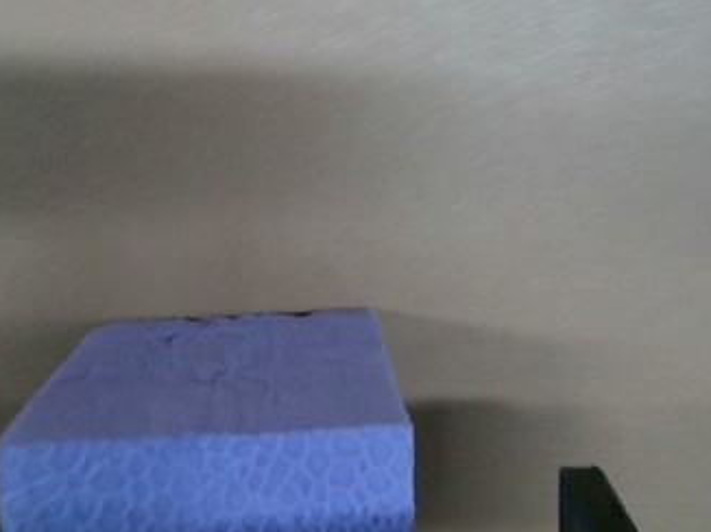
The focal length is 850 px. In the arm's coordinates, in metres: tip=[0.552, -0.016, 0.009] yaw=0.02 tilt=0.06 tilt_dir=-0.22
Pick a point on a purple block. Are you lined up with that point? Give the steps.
Purple block: pixel (208, 509)
Where the gripper would land: (313, 480)
Gap right in the picture ≈ -0.015 m
Gap up in the picture ≈ 0.019 m, ignoring height (the point only appears below the landing spot because of the viewpoint)
Picture right, in the arm's axes = (cos(yaw), sin(yaw)) = (cos(0.02), sin(0.02)) = (1.000, 0.020)
Picture up, in the arm's axes = (-sin(yaw), cos(yaw)) = (-0.020, 1.000)
Move = gap right × picture right + gap up × picture up = -0.015 × (1.000, 0.020) + 0.019 × (-0.020, 1.000) = (-0.015, 0.019) m
New position = tip + move = (0.552, -0.016) + (-0.015, 0.019) = (0.537, 0.003) m
Distance to move = √((-0.015)² + 0.019²) = 0.024 m
Lined up (within 0.02 m)? 0.024 ≥ 0.02, so no
